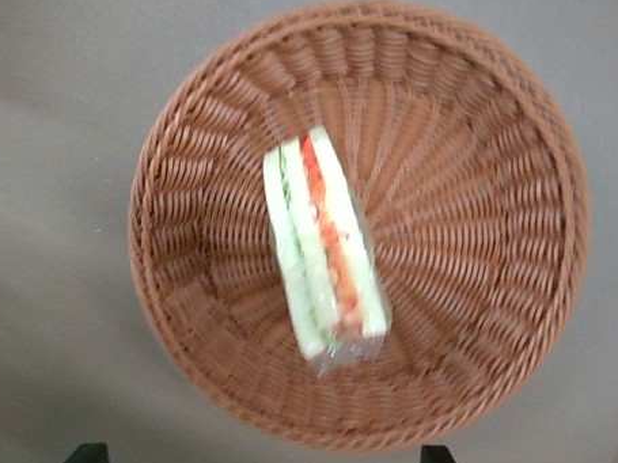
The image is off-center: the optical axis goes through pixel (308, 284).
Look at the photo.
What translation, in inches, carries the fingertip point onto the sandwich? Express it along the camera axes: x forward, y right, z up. (4.5, 1.1, 1.5)
